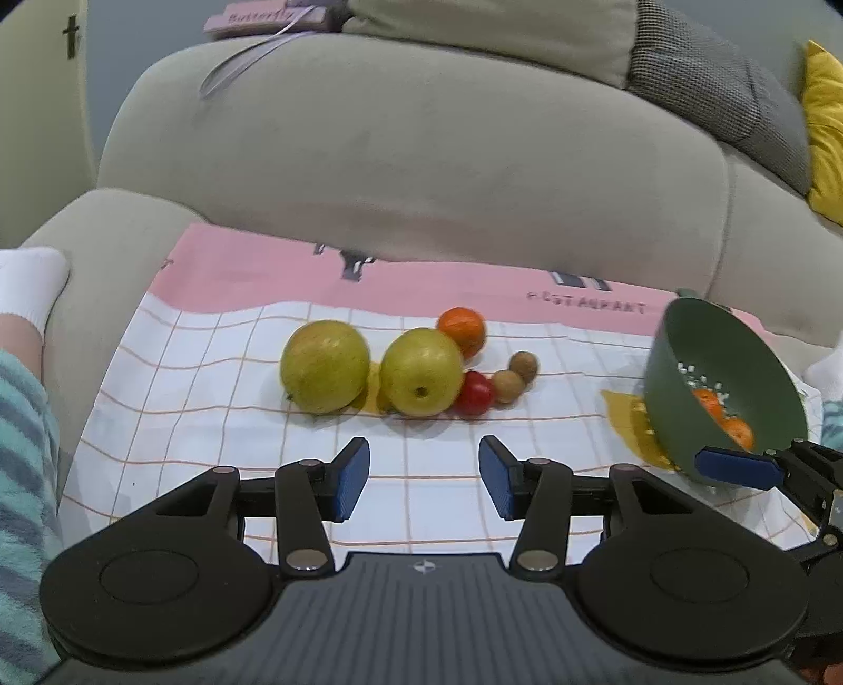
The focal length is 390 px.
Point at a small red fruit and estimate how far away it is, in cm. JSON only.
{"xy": [475, 398], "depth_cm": 28.3}
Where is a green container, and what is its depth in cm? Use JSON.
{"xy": [698, 331], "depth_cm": 34.0}
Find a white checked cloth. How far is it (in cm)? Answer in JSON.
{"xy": [191, 395], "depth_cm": 28.3}
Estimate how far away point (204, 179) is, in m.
0.41
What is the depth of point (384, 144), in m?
0.41
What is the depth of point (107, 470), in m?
0.22
